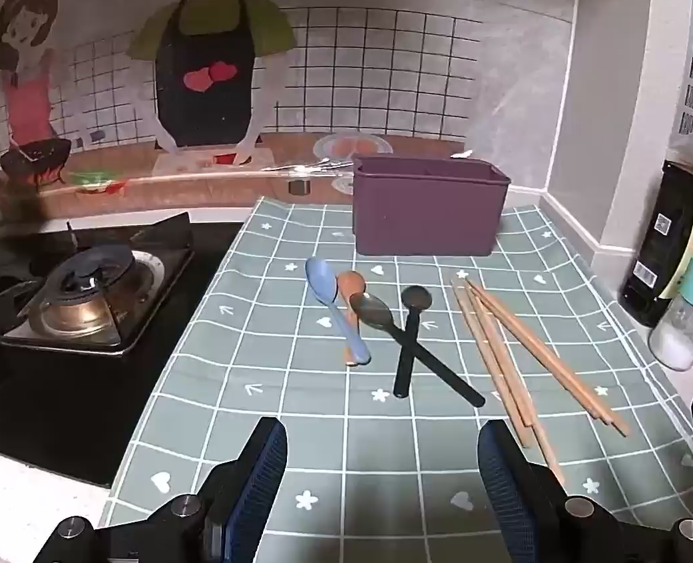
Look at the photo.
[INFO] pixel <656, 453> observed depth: 0.238 meters.
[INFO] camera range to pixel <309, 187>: 0.623 meters.
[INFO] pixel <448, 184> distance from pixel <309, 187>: 0.243 meters.
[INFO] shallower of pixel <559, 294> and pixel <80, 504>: Pixel <80, 504>.
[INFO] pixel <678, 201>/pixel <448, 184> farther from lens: Pixel <448, 184>.
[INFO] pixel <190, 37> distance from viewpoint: 0.509 meters.
